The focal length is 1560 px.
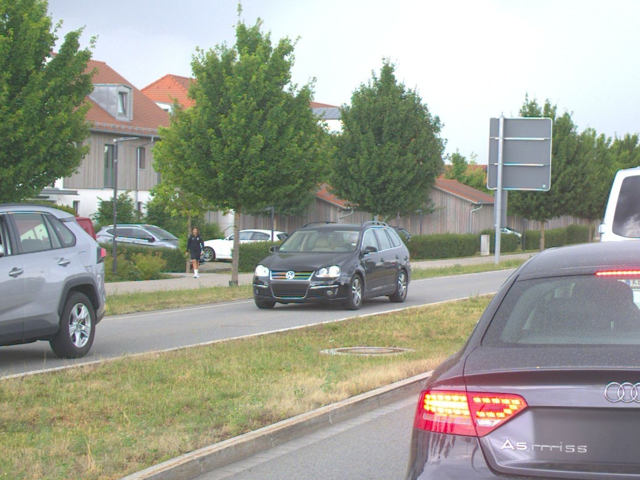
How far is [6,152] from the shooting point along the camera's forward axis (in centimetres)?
2774

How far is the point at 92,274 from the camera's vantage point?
54.6 feet

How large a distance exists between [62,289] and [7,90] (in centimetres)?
1261

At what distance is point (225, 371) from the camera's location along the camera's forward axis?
46.5 feet

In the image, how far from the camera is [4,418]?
1092cm

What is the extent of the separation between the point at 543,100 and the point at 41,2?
47.4m

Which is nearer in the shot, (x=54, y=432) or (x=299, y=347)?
(x=54, y=432)

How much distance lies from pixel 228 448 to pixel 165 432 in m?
0.57

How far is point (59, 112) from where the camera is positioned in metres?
28.6

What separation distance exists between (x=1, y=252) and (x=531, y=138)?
47.9 metres

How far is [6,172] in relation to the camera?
92.0 feet

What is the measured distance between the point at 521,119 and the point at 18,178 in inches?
1410

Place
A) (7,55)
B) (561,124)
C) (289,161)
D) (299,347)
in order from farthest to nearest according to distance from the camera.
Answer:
1. (561,124)
2. (289,161)
3. (7,55)
4. (299,347)

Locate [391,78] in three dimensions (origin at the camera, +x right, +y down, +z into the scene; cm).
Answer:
(239, -535, 5207)

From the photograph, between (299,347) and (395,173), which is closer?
(299,347)

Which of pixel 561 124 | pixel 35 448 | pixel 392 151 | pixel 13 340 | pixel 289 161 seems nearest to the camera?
pixel 35 448

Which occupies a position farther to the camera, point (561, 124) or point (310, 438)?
point (561, 124)

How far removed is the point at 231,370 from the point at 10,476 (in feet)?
19.3

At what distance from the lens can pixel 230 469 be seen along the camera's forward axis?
937cm

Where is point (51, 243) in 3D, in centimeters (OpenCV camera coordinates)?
(-289, 4, 1684)

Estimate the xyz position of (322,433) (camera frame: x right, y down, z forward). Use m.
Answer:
(0.02, 1.33, 10.84)

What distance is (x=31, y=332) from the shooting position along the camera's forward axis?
15.6 m

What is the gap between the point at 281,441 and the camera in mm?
10144
